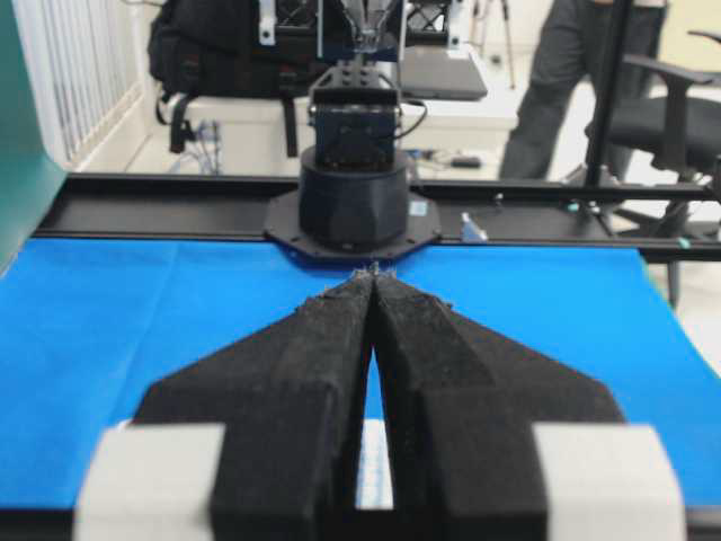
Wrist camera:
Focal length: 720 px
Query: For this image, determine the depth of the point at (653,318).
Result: Approx. 27.9 in.
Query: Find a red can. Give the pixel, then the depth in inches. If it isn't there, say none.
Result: none
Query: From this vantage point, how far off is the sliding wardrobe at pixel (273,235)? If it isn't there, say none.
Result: none
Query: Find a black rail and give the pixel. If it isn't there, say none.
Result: (159,203)
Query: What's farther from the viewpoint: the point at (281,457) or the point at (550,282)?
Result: The point at (550,282).
